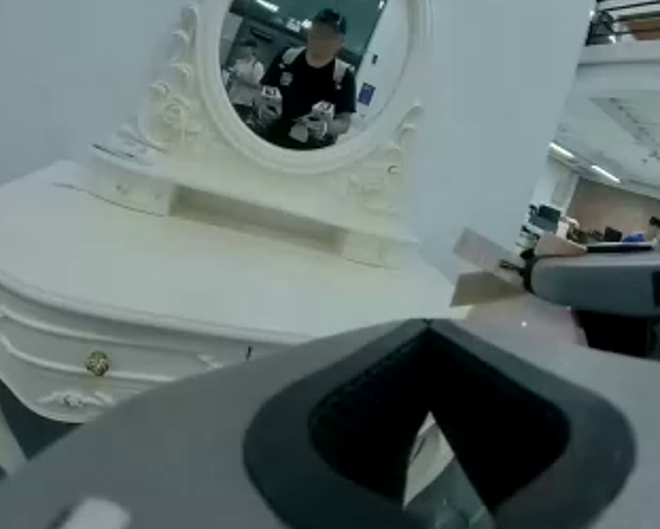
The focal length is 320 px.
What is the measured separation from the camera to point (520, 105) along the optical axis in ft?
2.66

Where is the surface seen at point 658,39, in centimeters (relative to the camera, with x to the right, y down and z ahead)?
(319.1, -201.7, 152.6)

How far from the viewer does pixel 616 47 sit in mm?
1824

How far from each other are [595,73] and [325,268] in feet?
11.86

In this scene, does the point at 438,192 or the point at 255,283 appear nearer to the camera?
the point at 255,283

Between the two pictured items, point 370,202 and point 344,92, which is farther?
point 370,202

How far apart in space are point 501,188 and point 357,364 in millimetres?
1054

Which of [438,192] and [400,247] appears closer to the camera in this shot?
[400,247]

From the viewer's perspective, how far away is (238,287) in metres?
0.55

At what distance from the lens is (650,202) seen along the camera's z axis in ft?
10.43

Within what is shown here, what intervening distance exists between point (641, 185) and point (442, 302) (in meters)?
5.08

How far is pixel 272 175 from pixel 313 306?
0.35 metres

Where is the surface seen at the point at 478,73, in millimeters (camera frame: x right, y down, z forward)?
(408, -530, 723)

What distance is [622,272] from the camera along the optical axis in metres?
0.13

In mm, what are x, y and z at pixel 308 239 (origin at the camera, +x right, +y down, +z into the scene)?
(-53, -61, 811)

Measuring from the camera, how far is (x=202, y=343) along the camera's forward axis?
0.45m

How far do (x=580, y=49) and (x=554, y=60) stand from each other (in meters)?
0.17

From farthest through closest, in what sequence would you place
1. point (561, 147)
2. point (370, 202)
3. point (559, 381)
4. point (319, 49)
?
point (561, 147) > point (370, 202) > point (319, 49) > point (559, 381)

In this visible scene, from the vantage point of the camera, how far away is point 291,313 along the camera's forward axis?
0.54 m

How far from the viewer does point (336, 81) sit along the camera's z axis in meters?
0.70

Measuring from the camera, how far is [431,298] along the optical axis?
734 millimetres

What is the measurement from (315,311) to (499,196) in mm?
761

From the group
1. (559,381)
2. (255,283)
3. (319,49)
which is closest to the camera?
(559,381)
